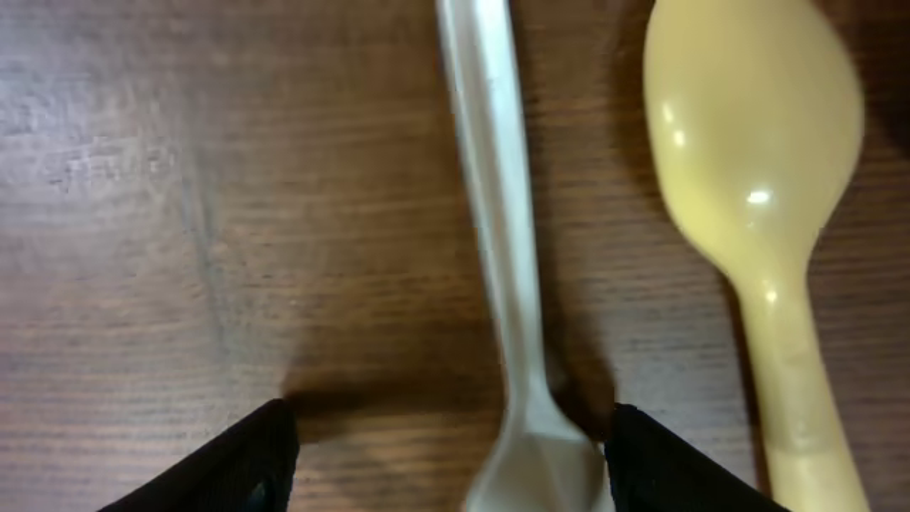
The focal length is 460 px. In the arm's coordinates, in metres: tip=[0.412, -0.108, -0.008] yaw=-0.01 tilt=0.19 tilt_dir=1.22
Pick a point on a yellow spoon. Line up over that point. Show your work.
Yellow spoon: pixel (761, 171)
Spot straight below the gripper: (449, 415)
Gap right in the picture ≈ 0.051 m
Gap up in the picture ≈ 0.053 m
Picture right, in the arm's axes = (cos(yaw), sin(yaw)) = (cos(-0.01), sin(-0.01)) = (1.000, -0.010)
Picture up, in the arm's axes = (-sin(yaw), cos(yaw)) = (0.010, 1.000)
Move = gap right · picture right + gap up · picture up = 0.051 · (1.000, -0.010) + 0.053 · (0.010, 1.000) = (0.052, 0.052) m
Target = tip + move = (0.412, -0.108) + (0.052, 0.052) = (0.464, -0.056) m
Distance to move = √(0.052² + 0.052²) = 0.074 m
Lined up already (within 0.02 m)? 0.074 ≥ 0.02, so no
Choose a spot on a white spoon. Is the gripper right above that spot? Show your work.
White spoon: pixel (501, 256)
Spot straight below the gripper: (449, 415)
Gap right in the picture ≈ 0.010 m
Gap up in the picture ≈ 0.036 m
Picture right, in the arm's axes = (cos(yaw), sin(yaw)) = (cos(-0.01), sin(-0.01)) = (1.000, -0.010)
Picture up, in the arm's axes = (-sin(yaw), cos(yaw)) = (0.010, 1.000)
Move = gap right · picture right + gap up · picture up = 0.010 · (1.000, -0.010) + 0.036 · (0.010, 1.000) = (0.010, 0.036) m
Target = tip + move = (0.412, -0.108) + (0.010, 0.036) = (0.422, -0.072) m
Distance to move = √(0.010² + 0.036²) = 0.037 m
Lined up (within 0.02 m)? 0.037 ≥ 0.02, so no
